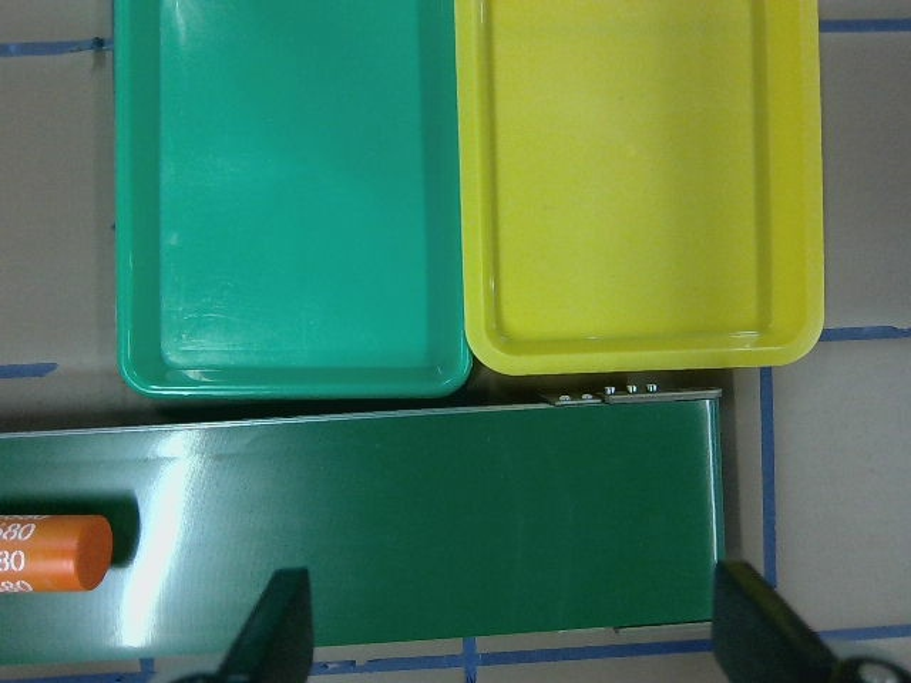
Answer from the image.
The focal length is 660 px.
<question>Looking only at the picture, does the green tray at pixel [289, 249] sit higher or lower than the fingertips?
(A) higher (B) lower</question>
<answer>(A) higher</answer>
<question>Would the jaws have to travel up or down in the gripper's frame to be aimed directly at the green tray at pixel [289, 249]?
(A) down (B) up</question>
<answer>(B) up</answer>
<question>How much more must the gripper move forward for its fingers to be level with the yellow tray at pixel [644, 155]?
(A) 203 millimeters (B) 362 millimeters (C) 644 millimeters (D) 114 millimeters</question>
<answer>(B) 362 millimeters</answer>
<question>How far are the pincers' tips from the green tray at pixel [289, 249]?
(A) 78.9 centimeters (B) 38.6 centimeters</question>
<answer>(B) 38.6 centimeters</answer>
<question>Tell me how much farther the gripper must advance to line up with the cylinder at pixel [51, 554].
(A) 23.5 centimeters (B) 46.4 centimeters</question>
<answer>(A) 23.5 centimeters</answer>
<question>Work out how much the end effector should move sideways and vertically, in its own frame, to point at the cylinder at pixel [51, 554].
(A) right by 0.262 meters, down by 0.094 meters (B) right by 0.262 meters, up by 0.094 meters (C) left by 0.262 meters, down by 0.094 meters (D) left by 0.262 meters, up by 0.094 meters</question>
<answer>(C) left by 0.262 meters, down by 0.094 meters</answer>
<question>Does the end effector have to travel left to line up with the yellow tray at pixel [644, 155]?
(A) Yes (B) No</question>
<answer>(B) No</answer>
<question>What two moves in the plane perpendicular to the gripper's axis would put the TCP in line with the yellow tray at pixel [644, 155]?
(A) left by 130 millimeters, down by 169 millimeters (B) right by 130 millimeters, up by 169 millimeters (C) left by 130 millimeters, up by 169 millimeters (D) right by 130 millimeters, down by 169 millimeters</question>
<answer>(B) right by 130 millimeters, up by 169 millimeters</answer>
